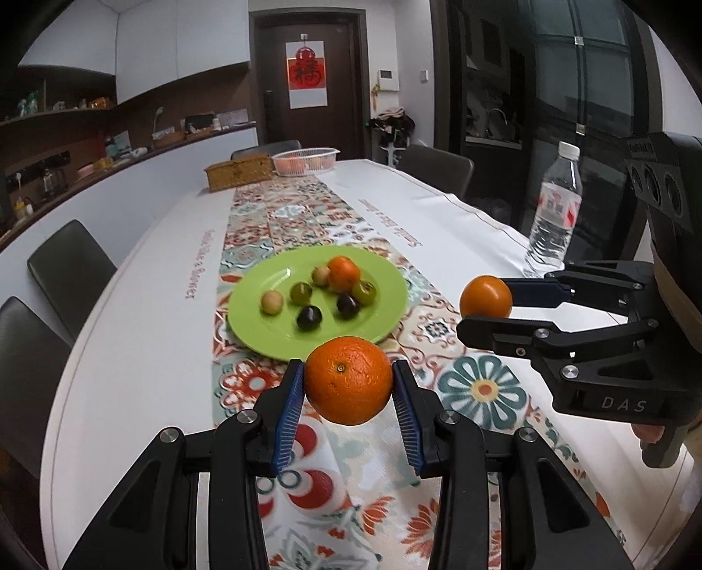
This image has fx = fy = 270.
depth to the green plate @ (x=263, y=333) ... 11 in
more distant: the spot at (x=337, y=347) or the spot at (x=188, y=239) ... the spot at (x=188, y=239)
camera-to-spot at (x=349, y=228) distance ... 20 in
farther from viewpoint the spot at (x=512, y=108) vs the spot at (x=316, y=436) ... the spot at (x=512, y=108)
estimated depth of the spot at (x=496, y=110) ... 80 in
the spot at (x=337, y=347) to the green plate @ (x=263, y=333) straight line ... 7 in
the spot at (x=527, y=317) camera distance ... 11 in
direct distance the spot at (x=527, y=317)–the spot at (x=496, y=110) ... 118 in
